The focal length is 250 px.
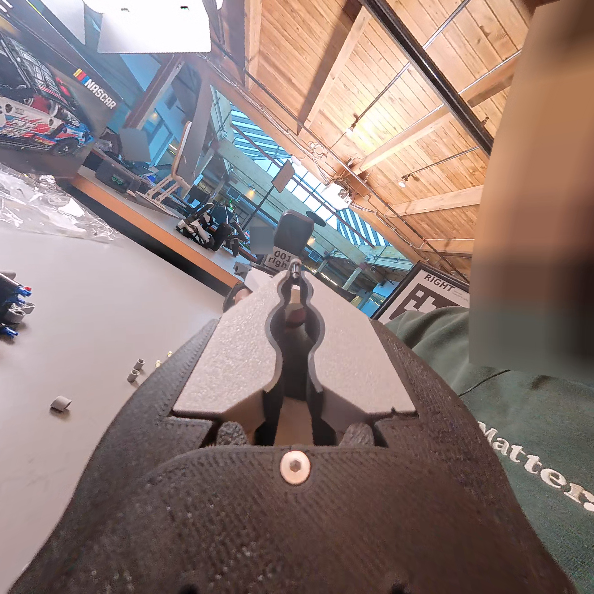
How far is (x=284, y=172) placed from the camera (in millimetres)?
2931

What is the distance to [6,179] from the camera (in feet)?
1.307

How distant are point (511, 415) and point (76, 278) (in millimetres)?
499

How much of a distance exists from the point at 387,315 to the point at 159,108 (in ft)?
19.920

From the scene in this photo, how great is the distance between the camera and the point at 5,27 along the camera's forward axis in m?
0.341

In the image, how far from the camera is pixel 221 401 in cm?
6.7

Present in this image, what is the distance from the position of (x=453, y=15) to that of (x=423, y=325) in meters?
3.075

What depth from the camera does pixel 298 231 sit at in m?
0.321

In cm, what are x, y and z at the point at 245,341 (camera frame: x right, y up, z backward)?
(-1.8, -1.5, -8.6)

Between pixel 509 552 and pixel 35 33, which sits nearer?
pixel 509 552

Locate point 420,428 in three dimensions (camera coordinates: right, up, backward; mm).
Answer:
(30, -32, -61)

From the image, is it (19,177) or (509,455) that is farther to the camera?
(19,177)

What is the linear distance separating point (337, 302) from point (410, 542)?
0.075 metres

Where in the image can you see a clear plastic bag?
[38,205]

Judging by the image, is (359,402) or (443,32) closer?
(359,402)

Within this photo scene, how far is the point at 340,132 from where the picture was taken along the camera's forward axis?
4.366 meters

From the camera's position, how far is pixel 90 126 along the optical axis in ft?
1.686

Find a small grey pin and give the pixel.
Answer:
[295,268]

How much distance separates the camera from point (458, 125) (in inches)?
114.90
